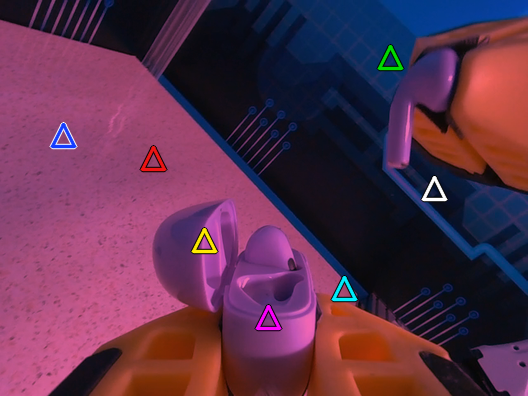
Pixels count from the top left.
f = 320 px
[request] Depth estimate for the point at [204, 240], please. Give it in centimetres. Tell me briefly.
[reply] Close to 6.5 centimetres.
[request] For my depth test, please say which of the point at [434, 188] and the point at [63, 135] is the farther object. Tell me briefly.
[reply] The more distant is the point at [434, 188].
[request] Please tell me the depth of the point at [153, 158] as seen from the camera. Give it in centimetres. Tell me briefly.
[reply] About 48.7 centimetres from the camera.
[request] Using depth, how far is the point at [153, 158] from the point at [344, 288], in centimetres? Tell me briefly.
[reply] Straight line: 42.4 centimetres.
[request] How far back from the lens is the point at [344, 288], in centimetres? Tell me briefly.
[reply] Estimated at 62.4 centimetres.
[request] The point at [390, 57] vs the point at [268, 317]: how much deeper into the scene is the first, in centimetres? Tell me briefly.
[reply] The point at [390, 57] is 54.5 centimetres farther back.
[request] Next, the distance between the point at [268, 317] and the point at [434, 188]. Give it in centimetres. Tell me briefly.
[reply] roughly 65.6 centimetres
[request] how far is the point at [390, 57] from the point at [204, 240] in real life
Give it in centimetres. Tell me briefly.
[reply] I get 65.6 centimetres.
